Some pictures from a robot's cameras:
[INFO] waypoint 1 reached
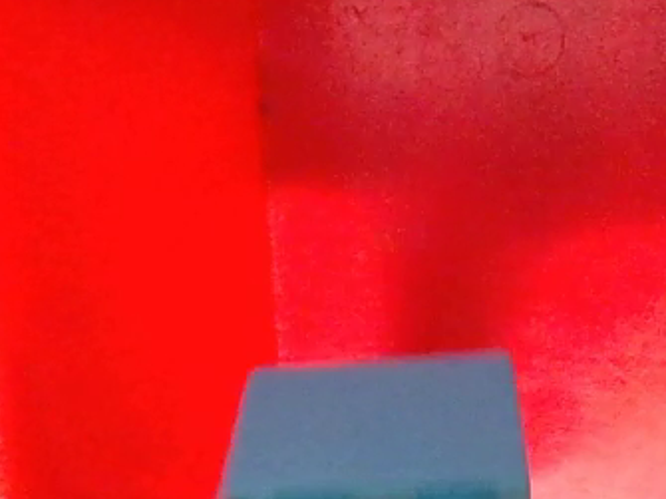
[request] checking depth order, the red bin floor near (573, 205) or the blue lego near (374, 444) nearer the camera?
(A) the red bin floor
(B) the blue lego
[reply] B
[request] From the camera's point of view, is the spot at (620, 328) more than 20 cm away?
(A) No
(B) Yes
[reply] A
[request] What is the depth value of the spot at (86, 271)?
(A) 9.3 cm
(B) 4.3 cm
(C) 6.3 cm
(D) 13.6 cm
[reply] A
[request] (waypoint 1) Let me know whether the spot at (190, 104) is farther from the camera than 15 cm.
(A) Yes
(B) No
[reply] B
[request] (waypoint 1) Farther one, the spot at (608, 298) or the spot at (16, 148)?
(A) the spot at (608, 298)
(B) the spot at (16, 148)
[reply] A
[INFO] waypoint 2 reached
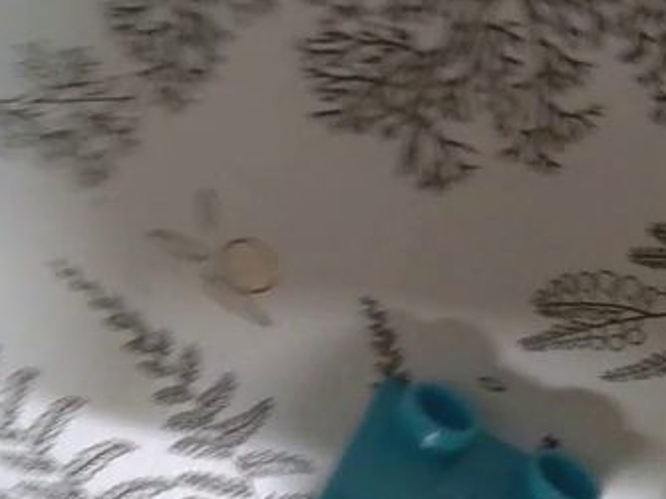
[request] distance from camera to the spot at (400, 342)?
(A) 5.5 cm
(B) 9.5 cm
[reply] B
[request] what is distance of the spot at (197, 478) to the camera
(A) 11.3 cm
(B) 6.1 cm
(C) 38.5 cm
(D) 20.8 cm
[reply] A
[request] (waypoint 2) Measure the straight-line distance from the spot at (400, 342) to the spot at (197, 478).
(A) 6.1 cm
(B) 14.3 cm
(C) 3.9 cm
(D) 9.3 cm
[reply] C
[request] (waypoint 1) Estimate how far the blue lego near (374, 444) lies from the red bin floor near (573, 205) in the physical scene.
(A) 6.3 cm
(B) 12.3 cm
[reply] A
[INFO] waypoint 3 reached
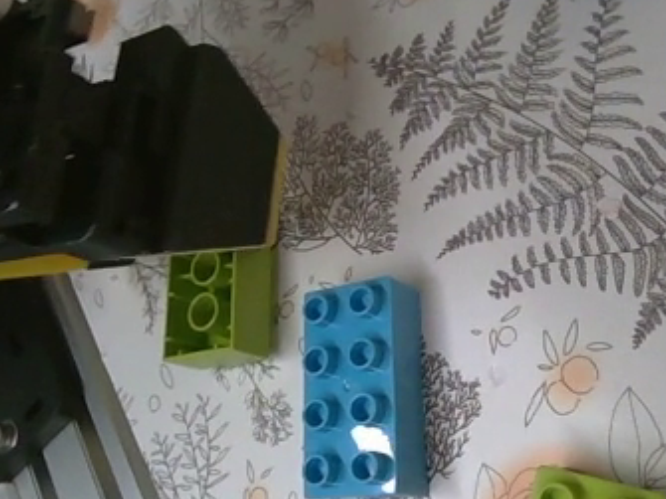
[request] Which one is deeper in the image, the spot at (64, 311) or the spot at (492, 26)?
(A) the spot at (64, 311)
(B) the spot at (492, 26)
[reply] A
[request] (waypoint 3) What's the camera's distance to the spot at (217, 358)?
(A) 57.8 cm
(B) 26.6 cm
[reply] B
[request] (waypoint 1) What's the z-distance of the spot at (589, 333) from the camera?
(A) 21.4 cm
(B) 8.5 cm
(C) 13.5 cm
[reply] C
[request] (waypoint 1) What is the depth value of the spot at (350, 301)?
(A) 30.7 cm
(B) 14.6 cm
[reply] B
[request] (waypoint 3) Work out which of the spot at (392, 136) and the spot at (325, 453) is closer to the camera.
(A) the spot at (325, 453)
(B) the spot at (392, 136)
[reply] A
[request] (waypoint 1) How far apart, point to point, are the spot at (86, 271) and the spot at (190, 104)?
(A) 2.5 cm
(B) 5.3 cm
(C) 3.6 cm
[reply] C
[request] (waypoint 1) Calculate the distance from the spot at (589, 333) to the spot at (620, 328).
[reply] 0.6 cm
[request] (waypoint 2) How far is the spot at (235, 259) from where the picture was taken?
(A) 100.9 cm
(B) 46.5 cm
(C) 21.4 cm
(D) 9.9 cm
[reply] D
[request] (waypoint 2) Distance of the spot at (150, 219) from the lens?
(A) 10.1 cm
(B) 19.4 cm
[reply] A
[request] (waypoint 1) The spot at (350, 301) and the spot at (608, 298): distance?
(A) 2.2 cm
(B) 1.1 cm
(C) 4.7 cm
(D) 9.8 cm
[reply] C
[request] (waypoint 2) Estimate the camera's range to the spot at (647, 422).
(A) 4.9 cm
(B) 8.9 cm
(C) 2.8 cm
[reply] B
